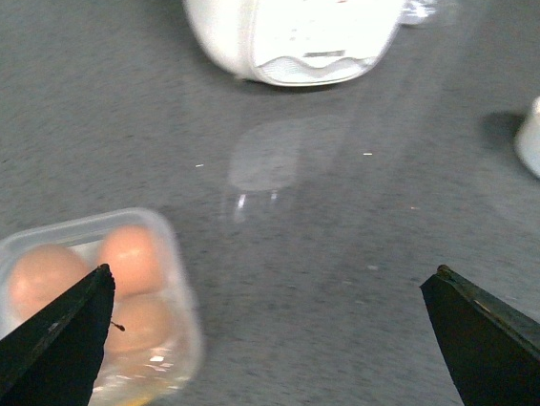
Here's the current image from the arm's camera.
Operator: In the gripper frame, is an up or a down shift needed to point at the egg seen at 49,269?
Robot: It's down in the gripper's frame.
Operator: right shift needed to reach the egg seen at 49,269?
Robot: no
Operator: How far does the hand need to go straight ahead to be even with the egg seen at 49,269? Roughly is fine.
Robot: Looks like 7 cm.
